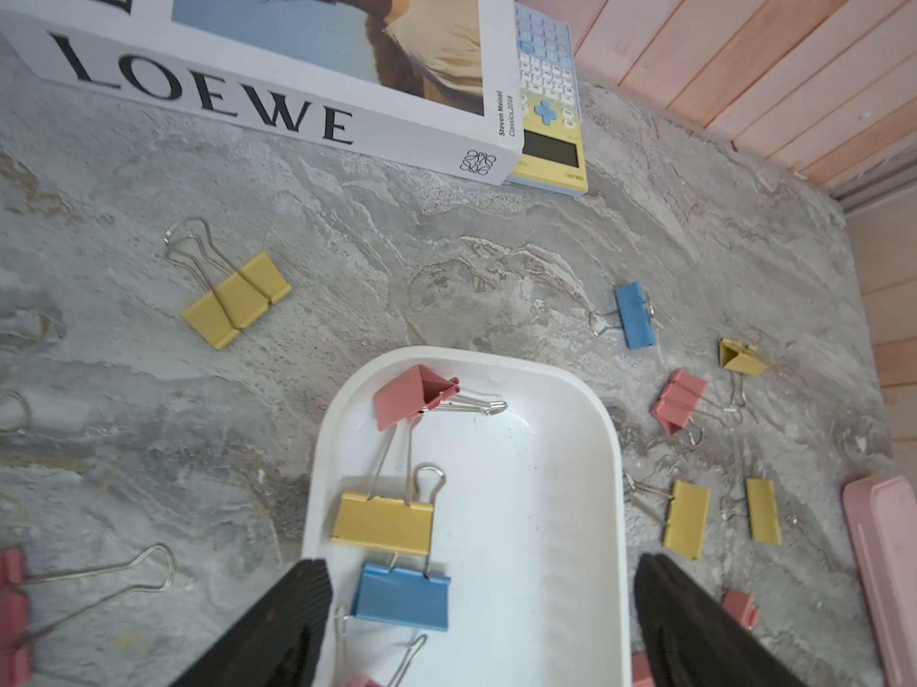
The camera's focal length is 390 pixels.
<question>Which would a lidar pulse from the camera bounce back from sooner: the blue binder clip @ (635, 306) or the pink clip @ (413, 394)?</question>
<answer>The pink clip</answer>
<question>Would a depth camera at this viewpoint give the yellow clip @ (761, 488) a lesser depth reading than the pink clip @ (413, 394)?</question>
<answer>No</answer>
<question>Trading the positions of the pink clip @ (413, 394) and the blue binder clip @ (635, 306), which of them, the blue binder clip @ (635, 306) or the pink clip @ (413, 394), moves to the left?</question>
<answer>The blue binder clip</answer>
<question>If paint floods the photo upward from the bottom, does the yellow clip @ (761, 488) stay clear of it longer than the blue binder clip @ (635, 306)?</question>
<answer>No</answer>
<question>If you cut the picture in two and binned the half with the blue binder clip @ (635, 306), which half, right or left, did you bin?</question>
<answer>Right</answer>
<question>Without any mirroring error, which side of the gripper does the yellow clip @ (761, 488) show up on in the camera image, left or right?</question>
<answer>Right</answer>
